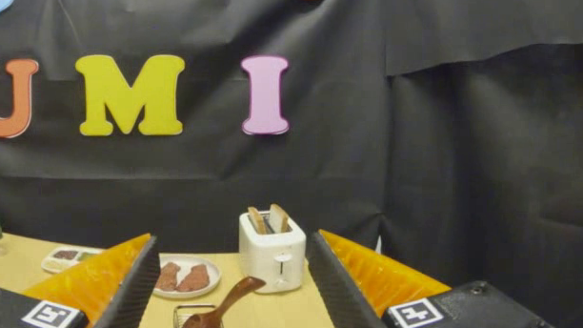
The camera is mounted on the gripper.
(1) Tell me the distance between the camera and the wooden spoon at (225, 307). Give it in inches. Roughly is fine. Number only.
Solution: 17
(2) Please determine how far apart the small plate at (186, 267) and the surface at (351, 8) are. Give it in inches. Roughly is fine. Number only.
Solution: 46
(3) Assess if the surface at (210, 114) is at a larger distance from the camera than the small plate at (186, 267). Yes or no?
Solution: yes
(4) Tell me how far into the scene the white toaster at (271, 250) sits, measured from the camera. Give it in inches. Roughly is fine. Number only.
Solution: 25
